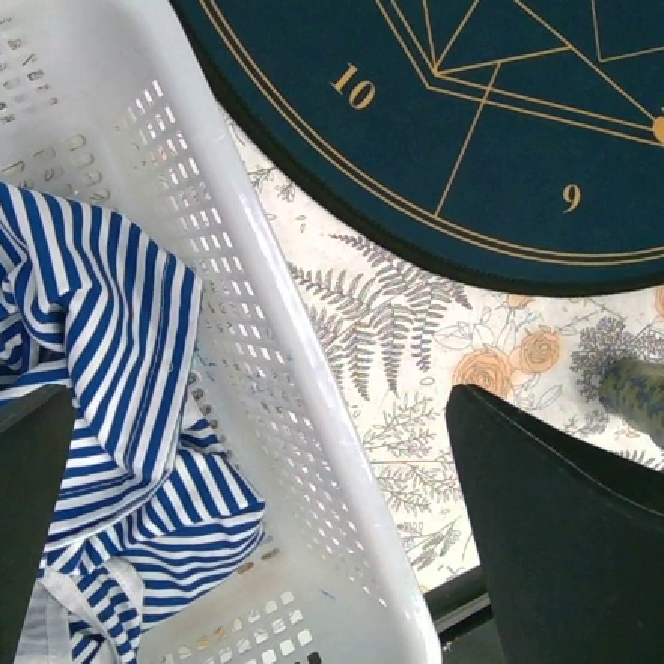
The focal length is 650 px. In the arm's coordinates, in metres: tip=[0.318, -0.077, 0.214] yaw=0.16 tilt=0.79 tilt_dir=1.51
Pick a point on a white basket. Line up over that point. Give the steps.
White basket: at (9, 70)
Spot straight below the gripper: (194, 315)
Offset right in the picture ≈ -0.075 m
Offset up in the picture ≈ 0.102 m
Picture right, in the arm's axes = (cos(yaw), sin(yaw)) = (cos(0.16), sin(0.16)) = (0.987, 0.159)
Picture up, in the arm's axes = (-sin(yaw), cos(yaw)) = (-0.159, 0.987)
Move = offset right × picture right + offset up × picture up = -0.075 × (0.987, 0.159) + 0.102 × (-0.159, 0.987) = (-0.090, 0.089) m
New position = tip + move = (0.318, -0.077) + (-0.090, 0.089) = (0.228, 0.012) m
Length of the move = √((-0.090)² + 0.089²) = 0.127 m
Lined up before moving (within 0.02 m)? 0.127 ≥ 0.02, so no
